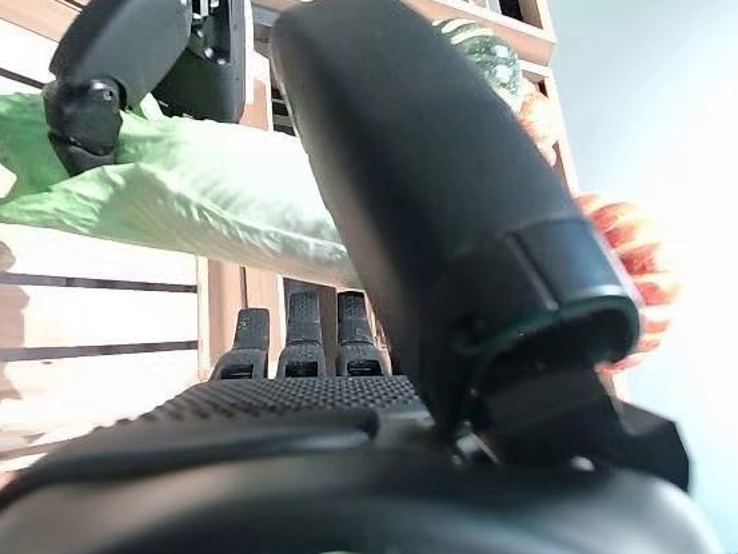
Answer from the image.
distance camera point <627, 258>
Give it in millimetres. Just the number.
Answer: 473
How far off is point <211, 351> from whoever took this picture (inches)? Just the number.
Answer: 20.0
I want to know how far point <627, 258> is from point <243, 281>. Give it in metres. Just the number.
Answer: 0.447
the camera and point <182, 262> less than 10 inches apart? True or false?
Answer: false
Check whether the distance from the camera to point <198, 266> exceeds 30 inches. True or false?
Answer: false
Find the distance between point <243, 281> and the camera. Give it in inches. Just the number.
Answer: 20.0
